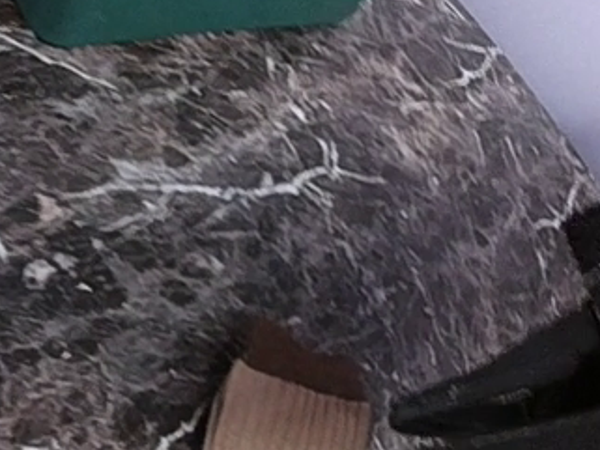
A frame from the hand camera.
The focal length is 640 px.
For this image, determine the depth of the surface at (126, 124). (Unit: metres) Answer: 0.348 metres.
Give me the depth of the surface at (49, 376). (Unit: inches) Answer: 9.9 inches.
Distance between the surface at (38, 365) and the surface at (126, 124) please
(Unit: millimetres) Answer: 152 millimetres.
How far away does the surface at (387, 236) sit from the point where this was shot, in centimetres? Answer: 42.0 centimetres.
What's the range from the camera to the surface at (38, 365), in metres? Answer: 0.251 metres.
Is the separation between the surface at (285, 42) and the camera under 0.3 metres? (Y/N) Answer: N.
